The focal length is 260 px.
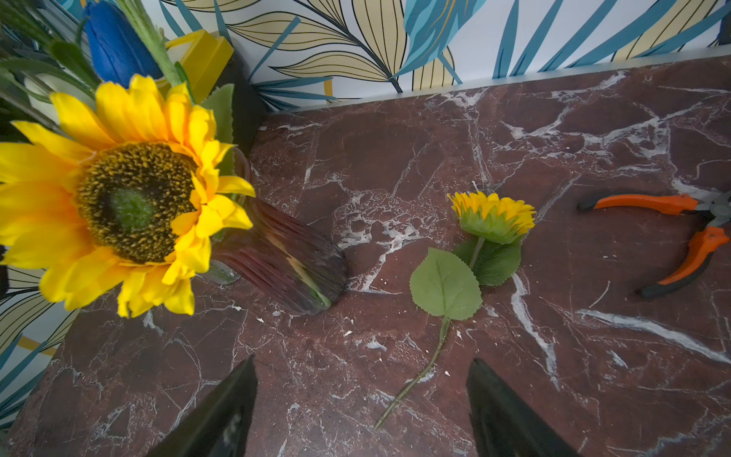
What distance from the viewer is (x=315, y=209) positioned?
1.447ft

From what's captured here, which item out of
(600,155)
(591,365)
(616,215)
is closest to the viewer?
(591,365)

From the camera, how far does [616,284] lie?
0.859 feet

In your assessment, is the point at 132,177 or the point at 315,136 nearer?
the point at 132,177

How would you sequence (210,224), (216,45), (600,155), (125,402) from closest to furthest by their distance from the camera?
(210,224)
(600,155)
(125,402)
(216,45)

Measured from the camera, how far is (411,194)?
388 mm

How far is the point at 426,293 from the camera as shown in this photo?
285 mm

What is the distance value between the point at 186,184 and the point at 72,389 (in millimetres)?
625

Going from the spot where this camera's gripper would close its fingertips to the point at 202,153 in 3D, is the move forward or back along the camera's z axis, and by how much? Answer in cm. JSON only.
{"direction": "forward", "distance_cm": 2.2}

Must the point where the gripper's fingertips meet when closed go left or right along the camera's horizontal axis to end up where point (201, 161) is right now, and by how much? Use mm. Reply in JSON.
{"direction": "left", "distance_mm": 74}

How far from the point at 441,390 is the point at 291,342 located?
200 millimetres

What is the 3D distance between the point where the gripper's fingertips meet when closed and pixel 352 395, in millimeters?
249

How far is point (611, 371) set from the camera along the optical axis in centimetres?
23.7

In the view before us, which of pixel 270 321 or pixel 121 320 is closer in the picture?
pixel 270 321

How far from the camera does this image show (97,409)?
0.421 meters

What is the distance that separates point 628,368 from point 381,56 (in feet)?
1.685

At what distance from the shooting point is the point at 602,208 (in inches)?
11.58

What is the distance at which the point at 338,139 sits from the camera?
0.493 meters

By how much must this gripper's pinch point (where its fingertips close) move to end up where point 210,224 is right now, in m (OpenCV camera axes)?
(-0.065, -0.051, 0.017)

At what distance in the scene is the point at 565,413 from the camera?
0.236 metres

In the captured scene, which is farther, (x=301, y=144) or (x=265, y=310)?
(x=301, y=144)

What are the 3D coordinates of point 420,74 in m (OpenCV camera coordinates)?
(0.114, -0.262, 0.478)

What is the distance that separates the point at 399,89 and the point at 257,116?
1.066 ft

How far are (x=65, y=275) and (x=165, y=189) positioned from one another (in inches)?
2.01

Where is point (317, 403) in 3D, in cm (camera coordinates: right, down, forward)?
(-5.1, 20.2, 31.2)

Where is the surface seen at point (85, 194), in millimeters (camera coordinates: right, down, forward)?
(-121, -12, 113)

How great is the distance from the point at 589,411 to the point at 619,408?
0.023 meters
